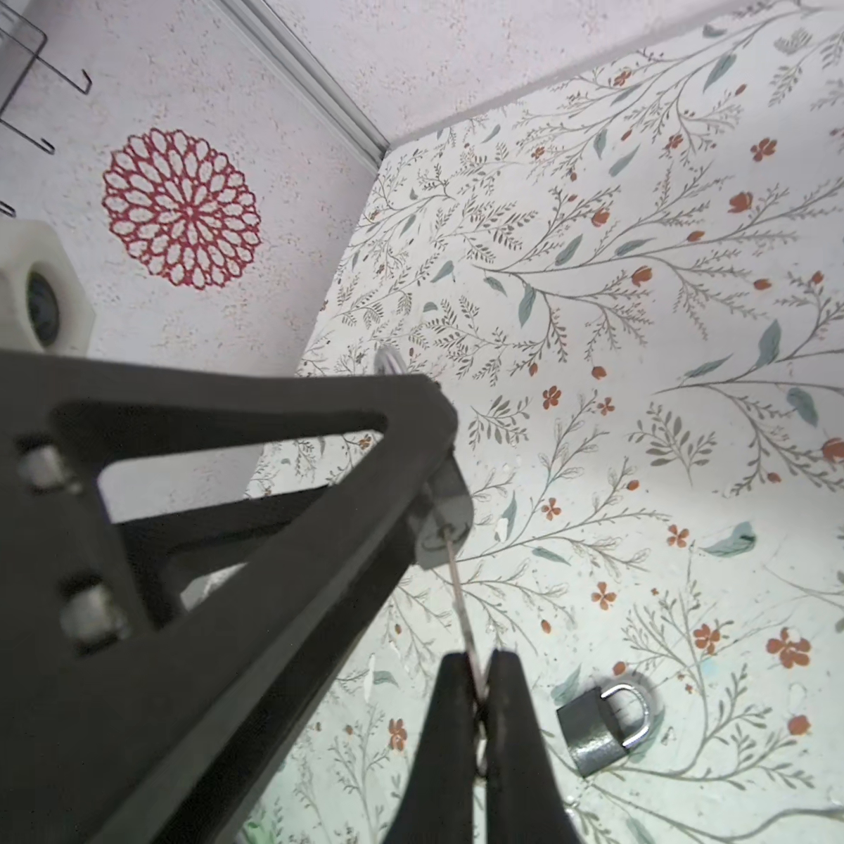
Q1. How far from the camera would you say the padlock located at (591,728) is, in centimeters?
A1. Depth: 24.8 cm.

